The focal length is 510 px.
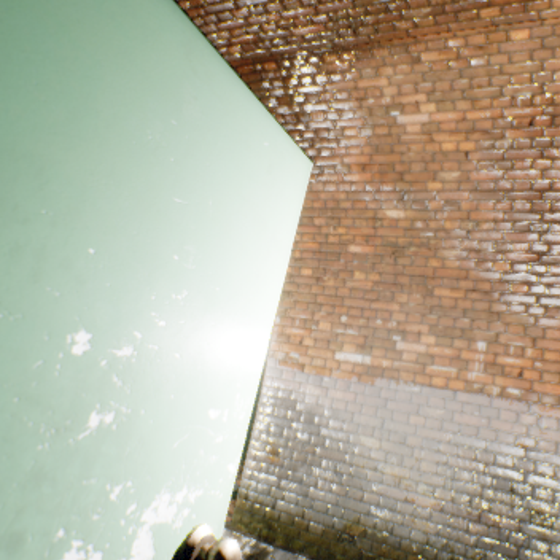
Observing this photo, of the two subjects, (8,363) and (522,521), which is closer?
(8,363)

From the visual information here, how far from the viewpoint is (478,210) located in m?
4.50

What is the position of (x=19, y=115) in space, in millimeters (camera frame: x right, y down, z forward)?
(-361, -234, 744)

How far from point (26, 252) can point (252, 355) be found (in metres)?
0.62

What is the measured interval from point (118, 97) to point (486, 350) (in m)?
4.31

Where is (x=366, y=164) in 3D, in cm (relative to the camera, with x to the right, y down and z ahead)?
(87, -115, 490)

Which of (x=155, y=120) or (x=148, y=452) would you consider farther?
(x=148, y=452)

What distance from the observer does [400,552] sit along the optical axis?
4.41m

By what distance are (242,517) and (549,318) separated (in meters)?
3.47

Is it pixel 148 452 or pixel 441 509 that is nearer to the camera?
pixel 148 452

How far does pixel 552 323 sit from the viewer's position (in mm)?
4242

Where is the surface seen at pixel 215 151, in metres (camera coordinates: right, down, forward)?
(-0.13, -0.28, 1.09)

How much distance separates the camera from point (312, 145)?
5.09 m

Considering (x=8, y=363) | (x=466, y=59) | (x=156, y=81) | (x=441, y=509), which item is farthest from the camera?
(x=441, y=509)

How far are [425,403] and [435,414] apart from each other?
13cm

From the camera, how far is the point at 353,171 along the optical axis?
16.4 ft

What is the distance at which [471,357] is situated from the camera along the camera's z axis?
14.9 ft

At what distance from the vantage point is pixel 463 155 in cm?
436

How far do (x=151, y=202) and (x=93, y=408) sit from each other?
37 cm

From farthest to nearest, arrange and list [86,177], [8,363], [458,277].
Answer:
1. [458,277]
2. [86,177]
3. [8,363]

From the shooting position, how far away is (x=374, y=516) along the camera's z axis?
460 cm

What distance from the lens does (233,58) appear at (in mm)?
4545

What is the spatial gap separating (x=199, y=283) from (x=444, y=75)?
3.70 metres
